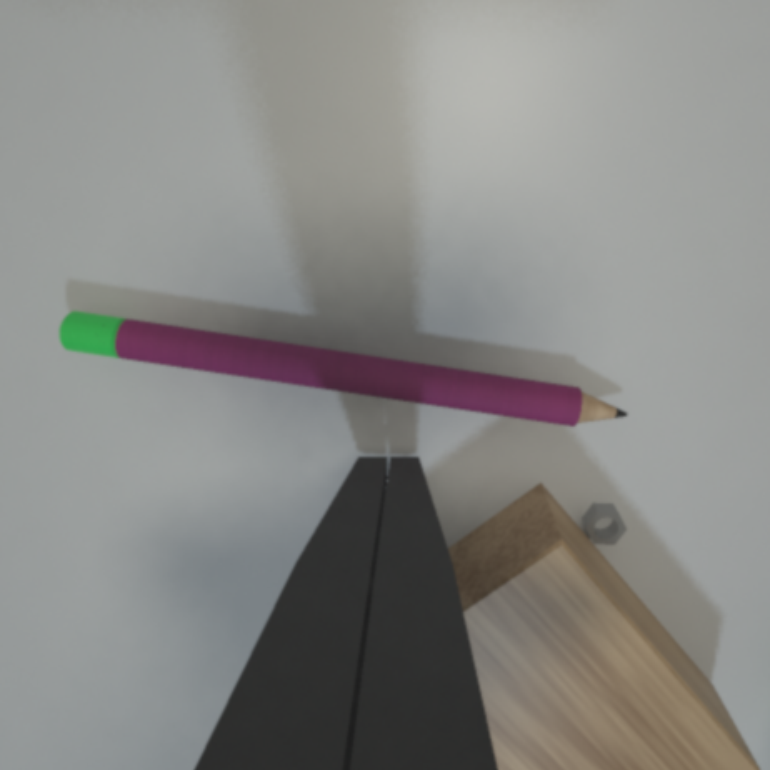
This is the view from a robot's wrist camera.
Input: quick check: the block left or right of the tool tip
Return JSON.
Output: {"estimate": "right"}
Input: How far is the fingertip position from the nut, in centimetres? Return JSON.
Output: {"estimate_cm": 6.3}
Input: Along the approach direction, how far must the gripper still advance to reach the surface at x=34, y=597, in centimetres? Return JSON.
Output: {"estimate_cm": 0.7}
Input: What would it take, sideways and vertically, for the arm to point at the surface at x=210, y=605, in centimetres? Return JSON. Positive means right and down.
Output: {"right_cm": -5.3, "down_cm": 4.7}
